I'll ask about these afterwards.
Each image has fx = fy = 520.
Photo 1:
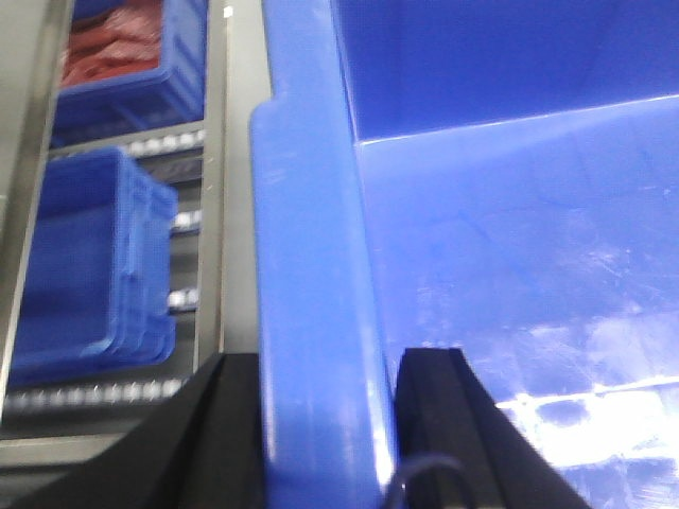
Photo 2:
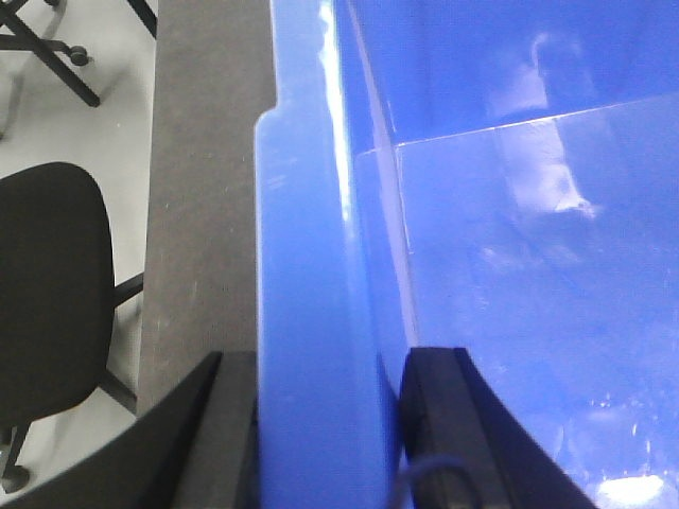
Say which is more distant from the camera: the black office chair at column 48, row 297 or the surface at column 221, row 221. the black office chair at column 48, row 297
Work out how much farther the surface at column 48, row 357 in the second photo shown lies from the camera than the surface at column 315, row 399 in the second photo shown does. approx. 0.813 metres
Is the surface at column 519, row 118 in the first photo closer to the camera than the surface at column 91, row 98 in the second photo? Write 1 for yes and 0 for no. 1
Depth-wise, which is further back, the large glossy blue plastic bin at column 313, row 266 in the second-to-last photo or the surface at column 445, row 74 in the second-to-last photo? the surface at column 445, row 74 in the second-to-last photo
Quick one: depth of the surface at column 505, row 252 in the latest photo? approx. 0.282 metres
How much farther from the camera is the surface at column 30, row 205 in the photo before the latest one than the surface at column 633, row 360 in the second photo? 0.331 metres
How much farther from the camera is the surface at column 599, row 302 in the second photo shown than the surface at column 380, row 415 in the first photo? 0.170 metres
